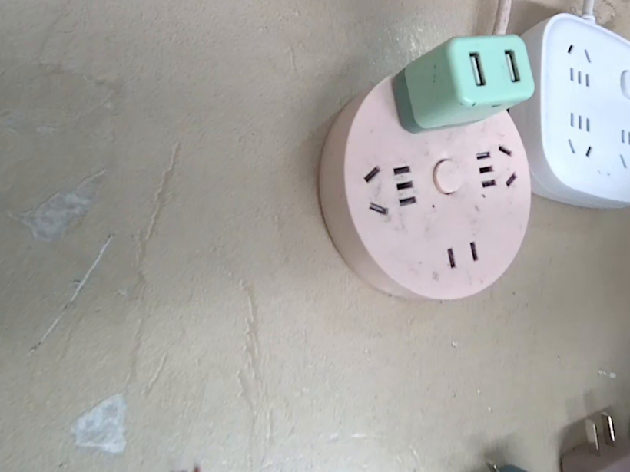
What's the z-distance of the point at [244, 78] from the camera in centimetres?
22.7 cm from the camera.
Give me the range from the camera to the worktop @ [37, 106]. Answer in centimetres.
It's about 20.5 cm away.
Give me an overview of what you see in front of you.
I'm looking down at a worn, beige surface with scratches and pale scuffed patches. A round pink power strip sits on it with a mint green adapter plugged in, and a white power strip is partly visible beside it. Part of a brownish plug with metal prongs shows in the bottom right corner.
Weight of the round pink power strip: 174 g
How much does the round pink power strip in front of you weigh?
The round pink power strip weighs 174 g.
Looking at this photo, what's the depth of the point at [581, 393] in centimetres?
Depth: 28.0 cm.
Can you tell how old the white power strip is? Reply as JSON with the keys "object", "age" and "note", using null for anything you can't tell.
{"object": "white power strip", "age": null, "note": "The age can't be told from the photo."}
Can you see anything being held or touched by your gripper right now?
No, I can't see my gripper holding or touching anything in this view.
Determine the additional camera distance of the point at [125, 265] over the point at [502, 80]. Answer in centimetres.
Something like 3.0 cm.
